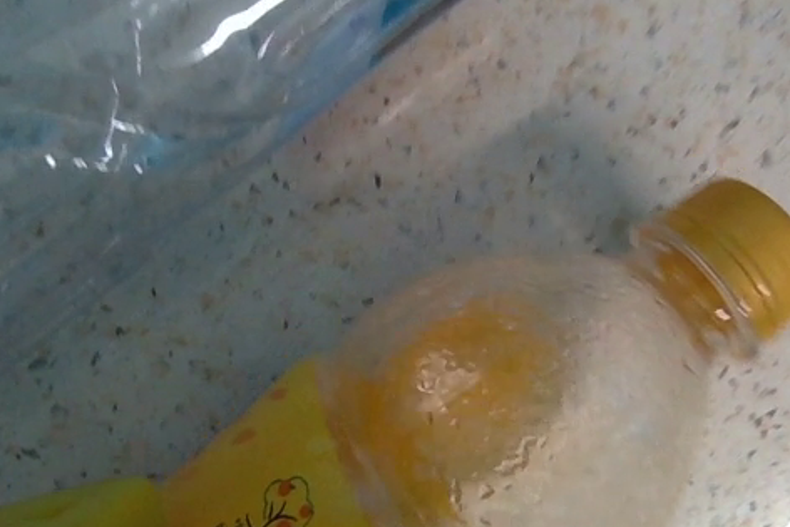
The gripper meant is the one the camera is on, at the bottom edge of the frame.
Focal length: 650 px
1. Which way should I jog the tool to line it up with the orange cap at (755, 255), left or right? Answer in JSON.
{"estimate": "right"}
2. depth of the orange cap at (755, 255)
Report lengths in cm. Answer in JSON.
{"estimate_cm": 11.2}
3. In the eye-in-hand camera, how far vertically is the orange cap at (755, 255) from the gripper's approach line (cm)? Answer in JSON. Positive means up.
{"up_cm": 2.5}
